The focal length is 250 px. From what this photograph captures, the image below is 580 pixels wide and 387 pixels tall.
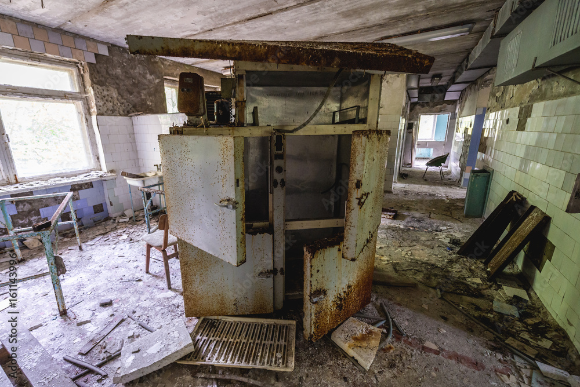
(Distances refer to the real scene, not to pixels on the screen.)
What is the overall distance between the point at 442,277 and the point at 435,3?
3110 mm

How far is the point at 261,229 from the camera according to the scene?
202 cm

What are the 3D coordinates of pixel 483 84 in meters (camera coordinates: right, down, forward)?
(4.69, -2.65, 5.97)

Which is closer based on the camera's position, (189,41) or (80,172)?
(189,41)

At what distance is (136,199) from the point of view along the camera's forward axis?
4855 millimetres

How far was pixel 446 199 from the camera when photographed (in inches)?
230

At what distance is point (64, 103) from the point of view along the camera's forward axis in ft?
12.9

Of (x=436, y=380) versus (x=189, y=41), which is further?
(x=436, y=380)

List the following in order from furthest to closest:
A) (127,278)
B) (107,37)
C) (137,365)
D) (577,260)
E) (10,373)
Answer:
1. (107,37)
2. (127,278)
3. (577,260)
4. (137,365)
5. (10,373)

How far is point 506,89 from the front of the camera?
4051 mm

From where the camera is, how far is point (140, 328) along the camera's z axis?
7.04ft

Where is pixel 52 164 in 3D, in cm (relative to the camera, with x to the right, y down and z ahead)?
(-381, -47, 395)

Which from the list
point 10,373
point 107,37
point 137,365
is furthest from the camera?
point 107,37

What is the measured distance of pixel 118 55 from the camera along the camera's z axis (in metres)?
4.27

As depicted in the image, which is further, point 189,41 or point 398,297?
point 398,297

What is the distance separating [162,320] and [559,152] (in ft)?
13.5

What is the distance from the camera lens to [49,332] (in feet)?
6.91

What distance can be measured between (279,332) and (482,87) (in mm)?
7247

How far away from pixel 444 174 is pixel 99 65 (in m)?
9.93

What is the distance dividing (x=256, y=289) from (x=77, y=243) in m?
3.24

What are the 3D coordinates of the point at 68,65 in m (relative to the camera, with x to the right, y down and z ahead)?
(-3.48, -2.00, 3.86)

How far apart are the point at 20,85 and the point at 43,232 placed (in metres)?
2.91

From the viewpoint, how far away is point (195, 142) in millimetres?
1589
